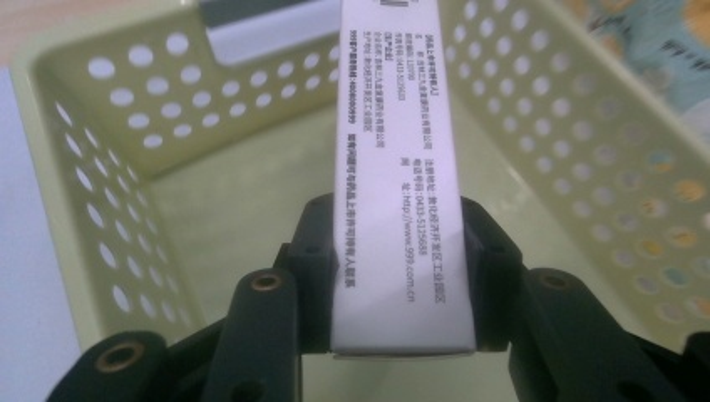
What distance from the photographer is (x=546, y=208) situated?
20.8cm

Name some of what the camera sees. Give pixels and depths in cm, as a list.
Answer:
- pale green perforated basket (126, 168): 16.9 cm

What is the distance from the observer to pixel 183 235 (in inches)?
7.29

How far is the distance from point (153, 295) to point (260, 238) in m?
0.068

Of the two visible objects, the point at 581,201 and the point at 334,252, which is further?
the point at 581,201

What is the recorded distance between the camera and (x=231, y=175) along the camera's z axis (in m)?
0.202

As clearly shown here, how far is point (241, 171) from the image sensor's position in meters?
0.204

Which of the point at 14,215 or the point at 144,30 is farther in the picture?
the point at 14,215

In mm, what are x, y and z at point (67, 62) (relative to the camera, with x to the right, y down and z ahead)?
(-105, -51, 132)

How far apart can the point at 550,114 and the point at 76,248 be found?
20.2cm

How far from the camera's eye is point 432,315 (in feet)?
0.228

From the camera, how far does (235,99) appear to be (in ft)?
0.619

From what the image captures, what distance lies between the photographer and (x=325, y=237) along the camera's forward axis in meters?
0.073

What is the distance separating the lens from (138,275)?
4.96 inches

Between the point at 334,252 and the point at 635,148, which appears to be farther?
the point at 635,148

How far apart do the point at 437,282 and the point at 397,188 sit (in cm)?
2.1

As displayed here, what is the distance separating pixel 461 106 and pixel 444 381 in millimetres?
162

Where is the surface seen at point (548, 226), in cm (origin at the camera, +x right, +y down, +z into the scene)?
(10.9, 1.5, 20.4)
